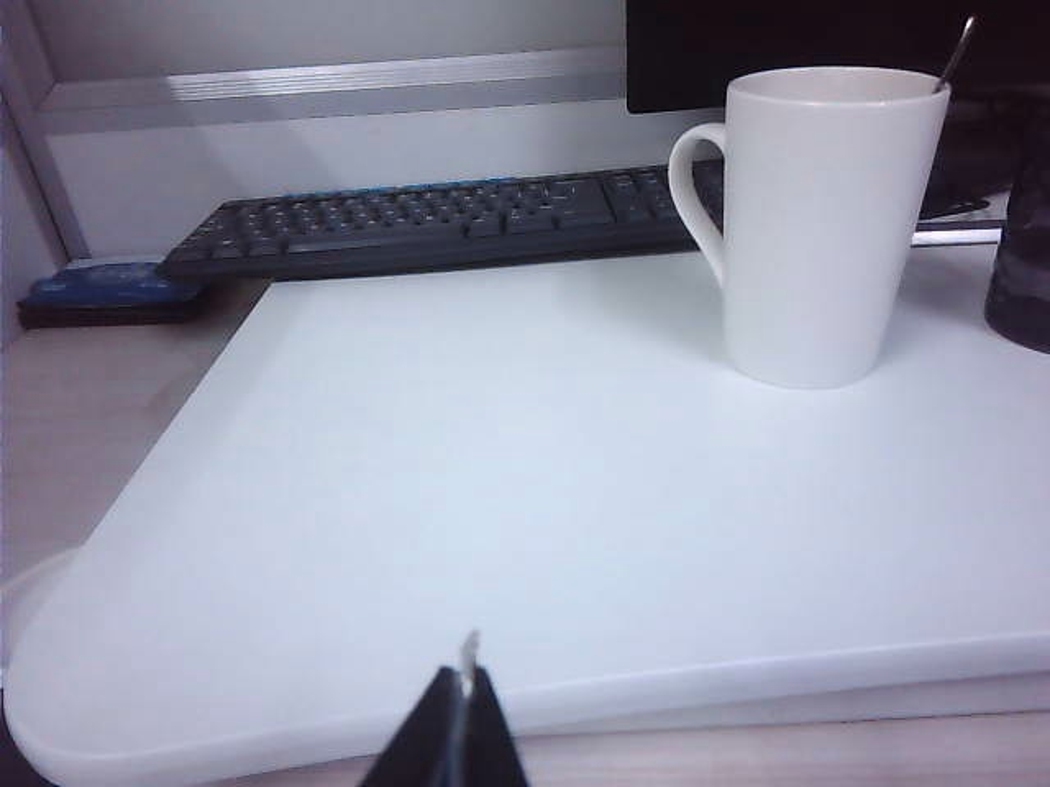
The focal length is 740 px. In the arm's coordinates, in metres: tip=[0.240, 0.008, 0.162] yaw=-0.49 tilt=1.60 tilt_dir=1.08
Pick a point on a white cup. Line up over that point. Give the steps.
White cup: pixel (821, 230)
Spot straight below the gripper: below the picture
Error right in the picture: about 0.118 m
Error up in the picture: about 0.226 m
Picture right, in the arm's axes = (cos(yaw), sin(yaw)) = (cos(-0.49), sin(-0.49)) = (0.882, -0.471)
Picture up, in the arm's axes = (-sin(yaw), cos(yaw)) = (0.471, 0.882)
Move = error right * picture right + error up * picture up = 0.118 * (0.882, -0.471) + 0.226 * (0.471, 0.882) = (0.211, 0.144) m
Goal = tip + move = (0.240, 0.008) + (0.211, 0.144) = (0.451, 0.152) m
Distance to move = sqrt(0.211^2 + 0.144^2) = 0.255 m
Lined up before the move (within 0.02 m)? 0.255 >= 0.02, so no
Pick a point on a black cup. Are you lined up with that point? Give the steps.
Black cup: pixel (1021, 246)
Spot straight below the gripper: below the picture
Error right in the picture: about 0.229 m
Error up in the picture: about 0.274 m
Picture right, in the arm's axes = (cos(yaw), sin(yaw)) = (cos(-0.49), sin(-0.49)) = (0.882, -0.471)
Picture up, in the arm's axes = (-sin(yaw), cos(yaw)) = (0.471, 0.882)
Move = error right * picture right + error up * picture up = 0.229 * (0.882, -0.471) + 0.274 * (0.471, 0.882) = (0.331, 0.134) m
Goal = tip + move = (0.240, 0.008) + (0.331, 0.134) = (0.571, 0.142) m
Distance to move = sqrt(0.331^2 + 0.134^2) = 0.357 m
Lined up (within 0.02 m)? 0.357 >= 0.02, so no
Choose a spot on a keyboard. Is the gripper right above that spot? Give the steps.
Keyboard: pixel (445, 222)
Spot straight below the gripper: below the picture
Error right in the picture: about -0.060 m
Error up in the picture: about 0.428 m
Picture right, in the arm's axes = (cos(yaw), sin(yaw)) = (cos(-0.49), sin(-0.49)) = (0.882, -0.471)
Picture up, in the arm's axes = (-sin(yaw), cos(yaw)) = (0.471, 0.882)
Move = error right * picture right + error up * picture up = -0.060 * (0.882, -0.471) + 0.428 * (0.471, 0.882) = (0.149, 0.406) m
Goal = tip + move = (0.240, 0.008) + (0.149, 0.406) = (0.389, 0.414) m
Distance to move = sqrt(0.149^2 + 0.406^2) = 0.432 m
Lined up (within 0.02 m)? 0.432 >= 0.02, so no
